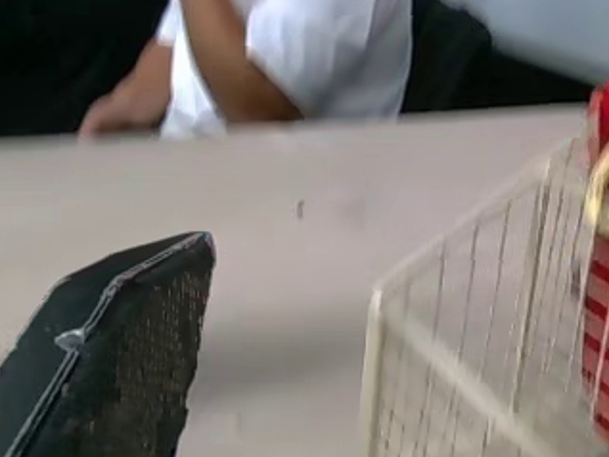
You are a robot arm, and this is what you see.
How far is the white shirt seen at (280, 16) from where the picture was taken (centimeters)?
91.1 centimeters
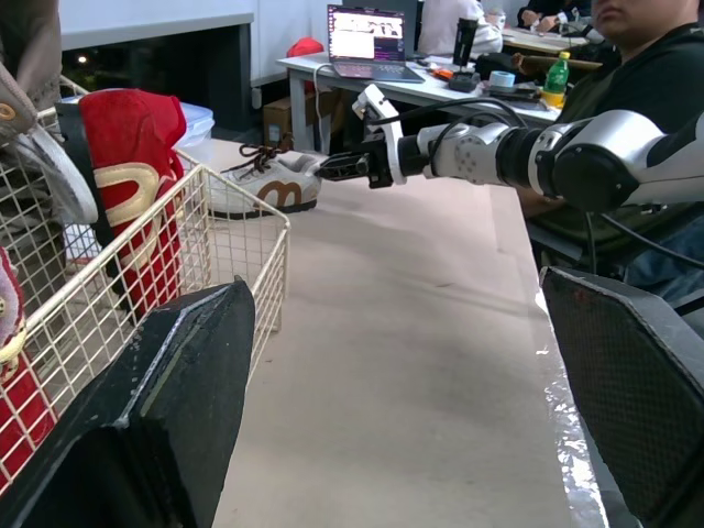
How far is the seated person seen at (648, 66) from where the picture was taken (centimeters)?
80.3 centimeters
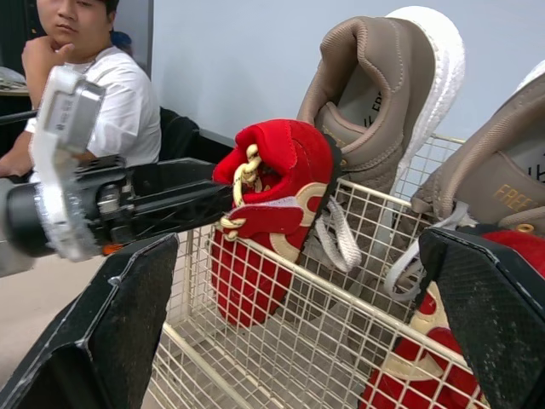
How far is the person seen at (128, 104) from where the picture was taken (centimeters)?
86.7 centimeters
